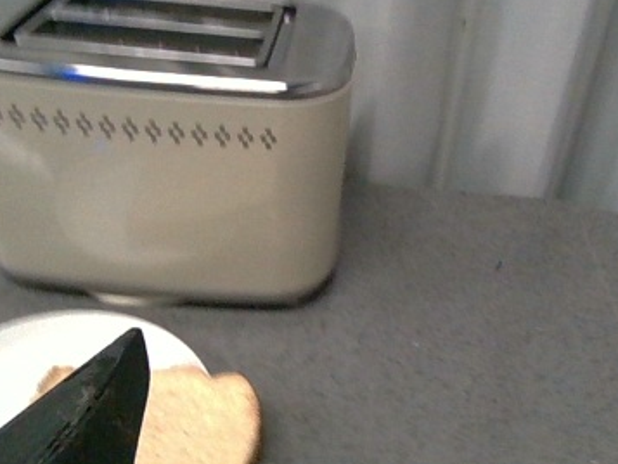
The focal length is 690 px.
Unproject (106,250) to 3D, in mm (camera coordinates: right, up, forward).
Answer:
(-134, -11, 471)

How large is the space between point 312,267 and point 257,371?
0.265 feet

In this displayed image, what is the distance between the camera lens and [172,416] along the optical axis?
0.394 meters

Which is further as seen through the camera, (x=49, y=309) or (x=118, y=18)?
(x=49, y=309)

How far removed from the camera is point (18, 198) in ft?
1.485

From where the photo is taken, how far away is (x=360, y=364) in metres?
0.468

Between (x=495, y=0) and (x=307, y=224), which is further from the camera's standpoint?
(x=495, y=0)

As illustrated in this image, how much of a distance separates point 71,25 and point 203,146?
124 mm

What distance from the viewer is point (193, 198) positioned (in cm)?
43.7

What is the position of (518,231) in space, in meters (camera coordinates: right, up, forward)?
(0.188, 0.001, 0.607)

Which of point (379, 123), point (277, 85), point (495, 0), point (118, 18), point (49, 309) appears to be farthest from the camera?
point (379, 123)

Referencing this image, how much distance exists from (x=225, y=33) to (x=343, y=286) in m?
0.207

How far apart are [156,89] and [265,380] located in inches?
7.70

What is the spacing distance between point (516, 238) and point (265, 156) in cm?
28.0

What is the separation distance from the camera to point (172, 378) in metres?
0.415

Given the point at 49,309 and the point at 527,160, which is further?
the point at 527,160

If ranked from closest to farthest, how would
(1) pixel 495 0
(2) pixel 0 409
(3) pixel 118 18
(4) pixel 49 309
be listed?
(2) pixel 0 409
(3) pixel 118 18
(4) pixel 49 309
(1) pixel 495 0

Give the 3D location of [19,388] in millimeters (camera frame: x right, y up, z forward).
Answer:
(-175, -95, 438)

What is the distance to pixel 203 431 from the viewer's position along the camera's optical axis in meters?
0.383

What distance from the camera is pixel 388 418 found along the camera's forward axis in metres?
0.433

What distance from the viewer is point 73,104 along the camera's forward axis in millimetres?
403

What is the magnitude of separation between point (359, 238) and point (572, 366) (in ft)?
0.653

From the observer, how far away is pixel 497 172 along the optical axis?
0.663m
